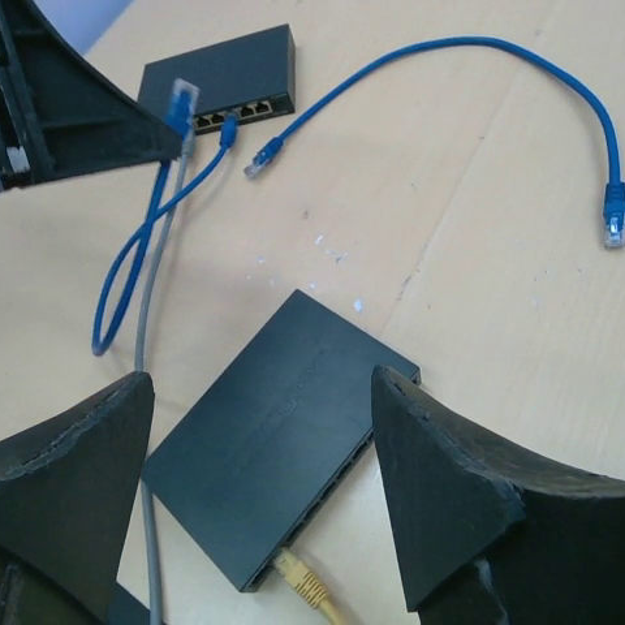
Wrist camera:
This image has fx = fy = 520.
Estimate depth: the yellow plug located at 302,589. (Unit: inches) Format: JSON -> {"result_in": 10.5}
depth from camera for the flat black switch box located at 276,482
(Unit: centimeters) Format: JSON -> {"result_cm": 29.0}
